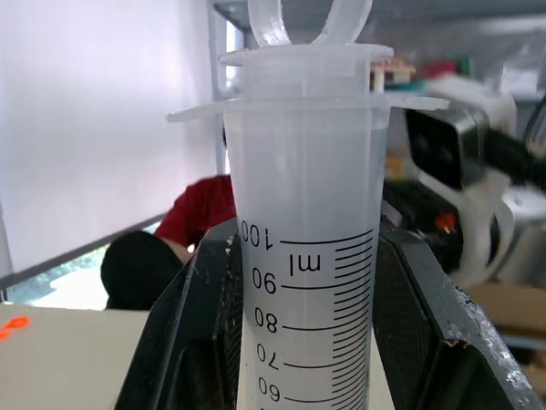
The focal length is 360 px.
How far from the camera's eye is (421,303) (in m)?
0.063

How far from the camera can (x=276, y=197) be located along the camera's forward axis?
0.074 meters

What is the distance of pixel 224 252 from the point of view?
0.252 feet

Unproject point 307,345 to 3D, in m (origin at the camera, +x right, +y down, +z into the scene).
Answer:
(0.008, 0.033, 0.083)

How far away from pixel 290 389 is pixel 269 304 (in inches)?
0.94

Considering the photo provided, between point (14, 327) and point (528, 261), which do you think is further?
point (14, 327)

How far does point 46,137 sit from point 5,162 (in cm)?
11.9

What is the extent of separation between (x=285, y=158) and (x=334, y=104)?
14mm

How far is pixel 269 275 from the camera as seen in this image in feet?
0.260

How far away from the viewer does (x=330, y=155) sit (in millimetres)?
71

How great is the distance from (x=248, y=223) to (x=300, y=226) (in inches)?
0.49

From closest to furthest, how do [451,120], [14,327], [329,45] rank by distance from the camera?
1. [329,45]
2. [451,120]
3. [14,327]

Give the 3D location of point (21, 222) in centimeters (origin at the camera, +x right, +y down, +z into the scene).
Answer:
(-60.4, 4.3, 84.7)

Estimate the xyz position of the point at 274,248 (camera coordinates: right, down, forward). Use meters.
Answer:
(0.000, 0.009, 0.077)

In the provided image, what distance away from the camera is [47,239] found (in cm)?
91.5

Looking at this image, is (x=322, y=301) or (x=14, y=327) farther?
(x=14, y=327)

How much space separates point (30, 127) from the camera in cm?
85.2

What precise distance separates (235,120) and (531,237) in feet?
0.709

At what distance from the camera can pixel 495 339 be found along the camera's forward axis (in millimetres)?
60

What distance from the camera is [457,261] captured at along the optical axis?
20.7 centimetres

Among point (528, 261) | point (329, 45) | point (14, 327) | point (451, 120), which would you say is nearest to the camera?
point (329, 45)

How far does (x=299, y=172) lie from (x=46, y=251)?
1038 mm

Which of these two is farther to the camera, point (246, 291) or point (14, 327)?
point (14, 327)
